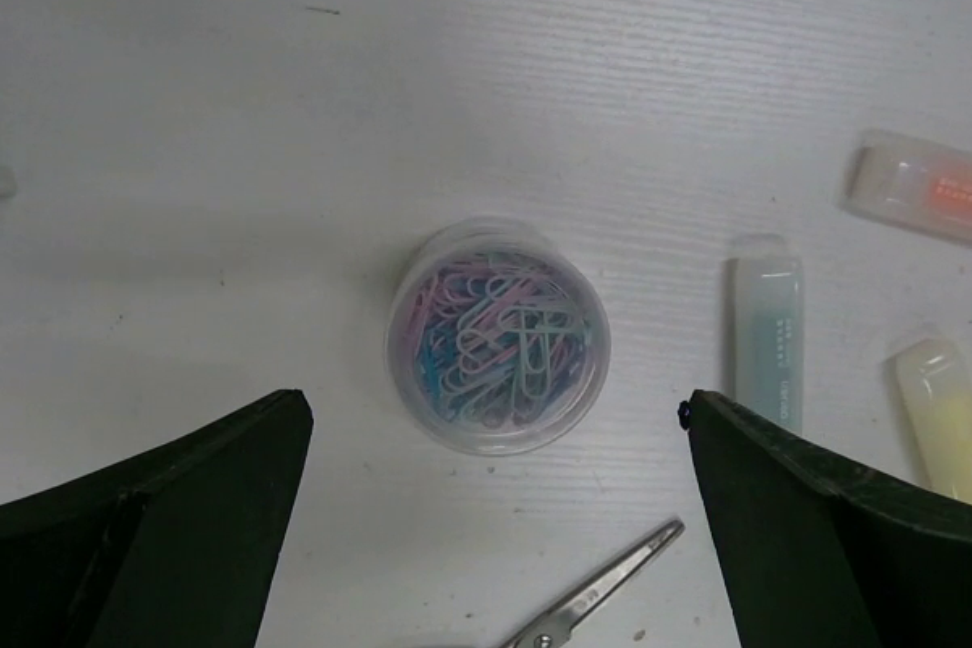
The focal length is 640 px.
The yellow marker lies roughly 184 millimeters from the fingertips.
